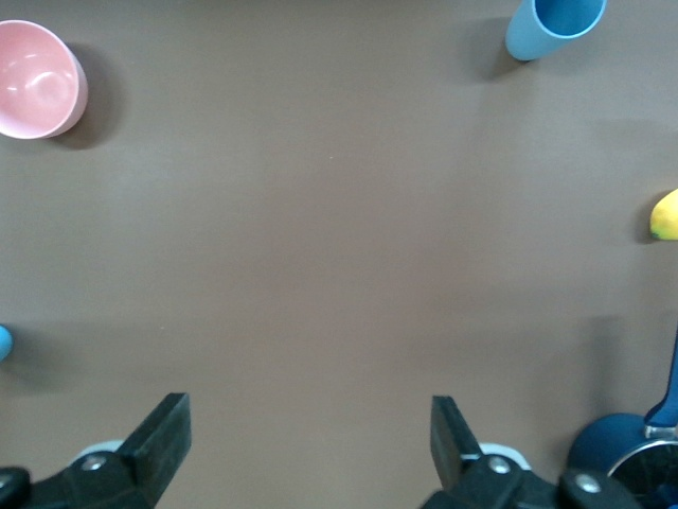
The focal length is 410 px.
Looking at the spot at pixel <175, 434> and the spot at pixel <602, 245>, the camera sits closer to the spot at pixel <175, 434>.
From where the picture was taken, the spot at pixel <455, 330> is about 575 mm away.
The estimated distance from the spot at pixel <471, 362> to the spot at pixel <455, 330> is 54 mm.
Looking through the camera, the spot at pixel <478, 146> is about 544 mm away.
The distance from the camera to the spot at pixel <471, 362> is 581 mm.
